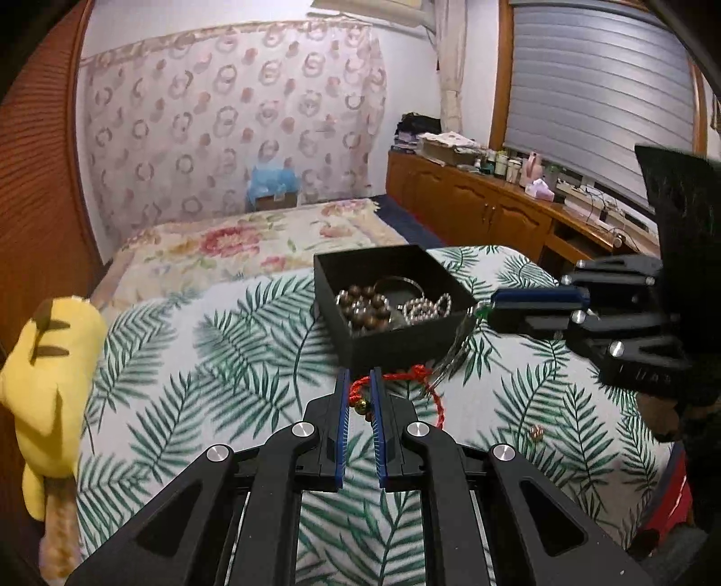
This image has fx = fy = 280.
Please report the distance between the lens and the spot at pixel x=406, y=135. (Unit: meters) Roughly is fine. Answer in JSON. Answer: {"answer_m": 1.89}
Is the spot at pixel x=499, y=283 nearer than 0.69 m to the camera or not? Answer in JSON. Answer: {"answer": true}
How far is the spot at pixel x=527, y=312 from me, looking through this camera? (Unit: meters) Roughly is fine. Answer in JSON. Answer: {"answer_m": 0.12}
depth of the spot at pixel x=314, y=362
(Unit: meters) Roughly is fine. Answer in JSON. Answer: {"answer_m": 0.25}
